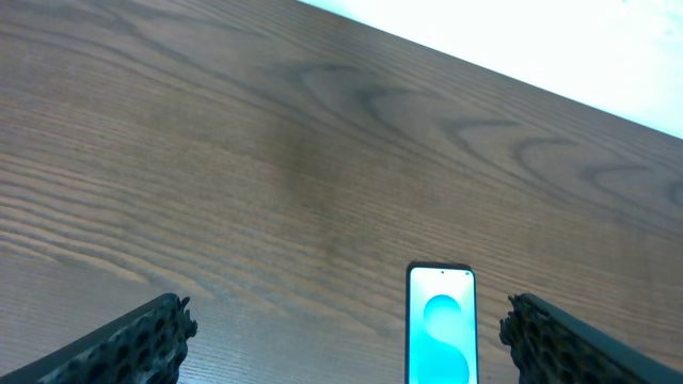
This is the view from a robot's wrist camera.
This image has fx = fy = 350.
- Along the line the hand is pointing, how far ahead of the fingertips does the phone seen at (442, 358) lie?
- About 16.6 centimetres.
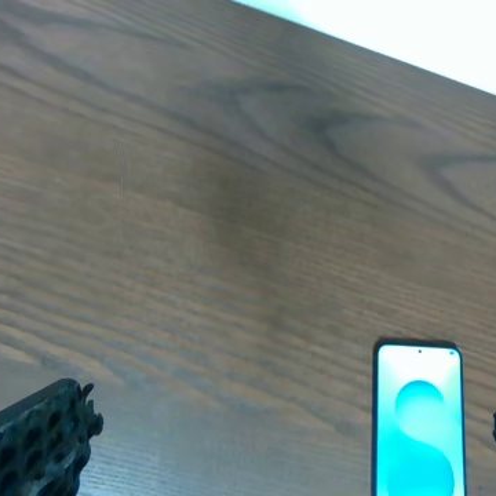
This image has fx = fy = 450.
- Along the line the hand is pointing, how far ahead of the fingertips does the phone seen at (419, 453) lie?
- About 17.0 centimetres.
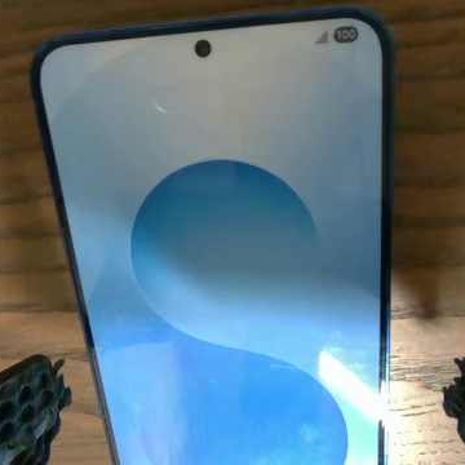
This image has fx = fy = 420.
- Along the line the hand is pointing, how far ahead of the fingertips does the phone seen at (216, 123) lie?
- About 1.7 centimetres.
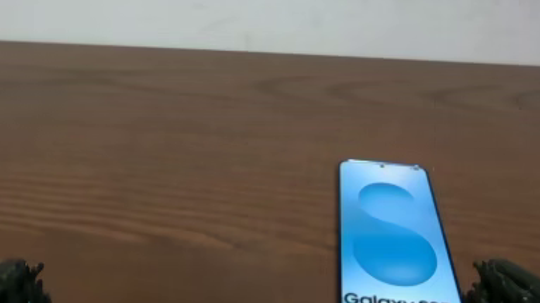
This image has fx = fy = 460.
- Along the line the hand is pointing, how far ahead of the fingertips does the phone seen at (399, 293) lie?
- About 13.4 centimetres.
